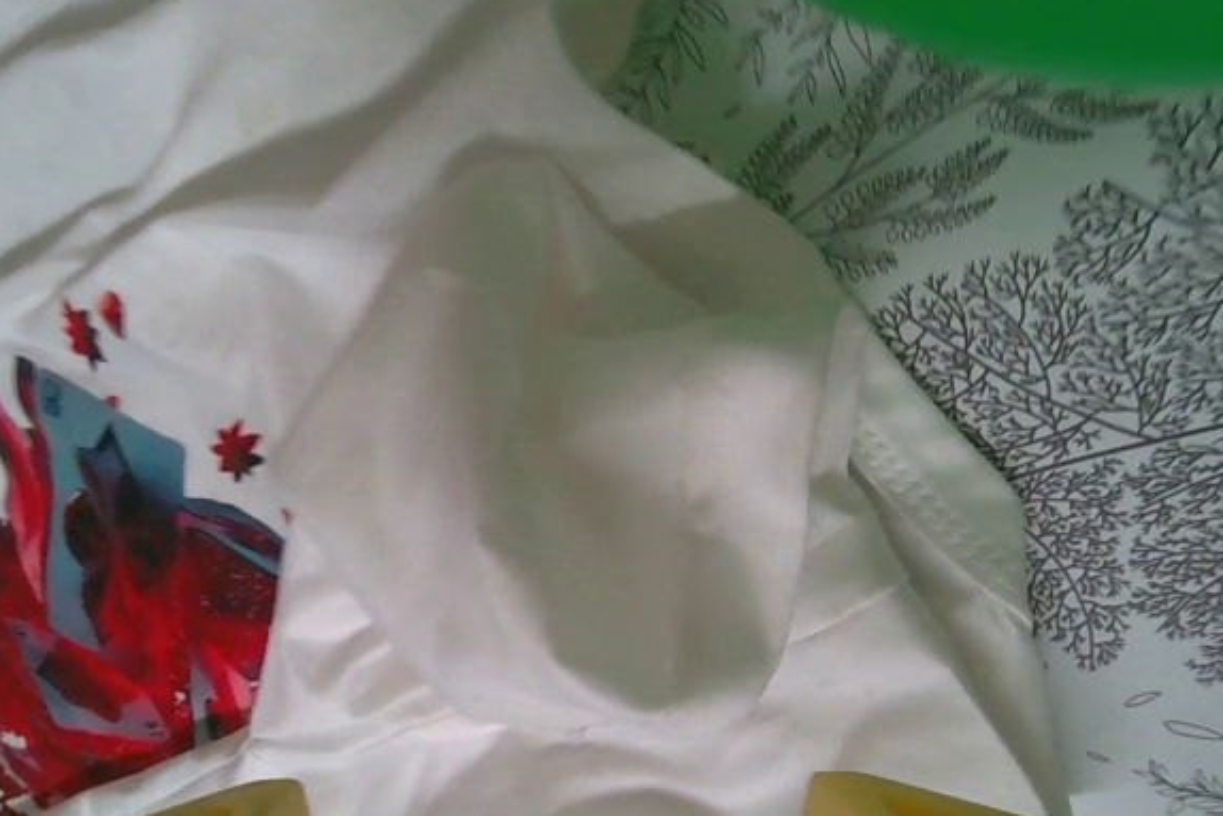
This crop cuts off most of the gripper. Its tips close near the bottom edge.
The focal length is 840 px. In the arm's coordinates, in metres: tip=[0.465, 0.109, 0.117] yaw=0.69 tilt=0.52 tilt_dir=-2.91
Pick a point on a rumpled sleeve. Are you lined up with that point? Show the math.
Rumpled sleeve: at (584, 520)
Going straight down, the gripper lands at: (690, 659)
Error right in the picture ≈ -0.018 m
Error up in the picture ≈ 0.022 m
Picture right, in the arm's axes = (cos(yaw), sin(yaw)) = (cos(0.69), sin(0.69)) = (0.771, 0.637)
Picture up, in the arm's axes = (-sin(yaw), cos(yaw)) = (-0.637, 0.771)
Move = error right · picture right + error up · picture up = -0.018 · (0.771, 0.637) + 0.022 · (-0.637, 0.771) = (-0.028, 0.005) m
Target = tip + move = (0.465, 0.109) + (-0.028, 0.005) = (0.437, 0.114) m
Length of the move = √((-0.028)² + 0.005²) = 0.028 m
Lined up (within 0.02 m)? 0.028 ≥ 0.02, so no
